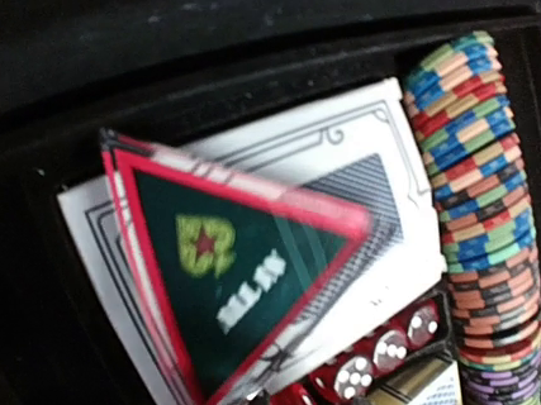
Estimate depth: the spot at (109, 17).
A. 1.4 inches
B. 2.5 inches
B.
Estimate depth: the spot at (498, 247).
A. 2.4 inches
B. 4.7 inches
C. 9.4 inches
B.
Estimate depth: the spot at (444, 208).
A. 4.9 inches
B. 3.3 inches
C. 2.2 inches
A.
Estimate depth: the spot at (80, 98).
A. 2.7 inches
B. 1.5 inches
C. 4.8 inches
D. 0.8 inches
A.
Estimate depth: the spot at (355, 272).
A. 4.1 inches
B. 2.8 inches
A.
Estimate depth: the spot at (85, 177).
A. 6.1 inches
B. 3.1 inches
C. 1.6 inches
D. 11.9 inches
B.
